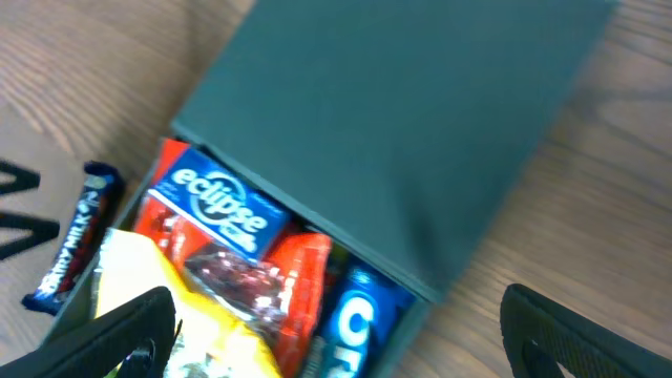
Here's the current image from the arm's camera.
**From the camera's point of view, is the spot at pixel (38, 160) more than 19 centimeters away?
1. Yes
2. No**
1

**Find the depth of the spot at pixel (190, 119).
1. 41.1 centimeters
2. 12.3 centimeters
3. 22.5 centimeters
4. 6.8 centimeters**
3

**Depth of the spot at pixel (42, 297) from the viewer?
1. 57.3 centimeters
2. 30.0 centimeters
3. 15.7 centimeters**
2

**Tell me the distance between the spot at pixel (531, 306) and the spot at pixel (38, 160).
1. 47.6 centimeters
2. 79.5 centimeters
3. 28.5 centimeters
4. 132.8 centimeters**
1

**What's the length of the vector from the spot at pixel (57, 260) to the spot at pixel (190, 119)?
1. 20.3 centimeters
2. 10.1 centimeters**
1

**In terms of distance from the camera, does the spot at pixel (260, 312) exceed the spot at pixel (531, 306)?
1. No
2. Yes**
2

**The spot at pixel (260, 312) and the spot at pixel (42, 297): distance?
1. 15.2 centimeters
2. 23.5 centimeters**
2

